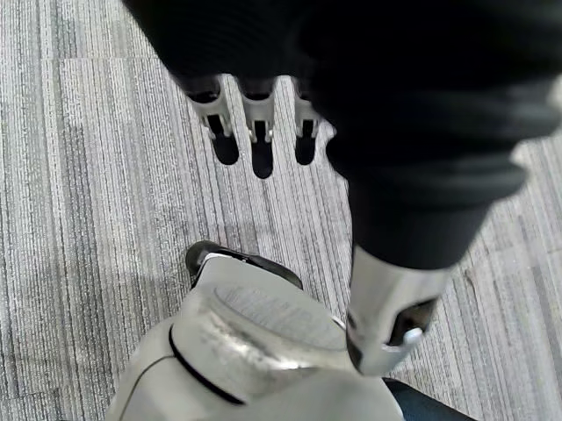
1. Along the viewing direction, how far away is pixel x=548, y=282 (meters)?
0.593 m
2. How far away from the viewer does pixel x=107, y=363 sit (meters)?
0.355 m
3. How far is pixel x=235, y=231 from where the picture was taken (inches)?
16.6 in
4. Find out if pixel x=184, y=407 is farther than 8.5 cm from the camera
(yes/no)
yes
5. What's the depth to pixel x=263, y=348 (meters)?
0.141 m
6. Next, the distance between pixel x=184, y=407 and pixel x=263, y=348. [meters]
0.043 m
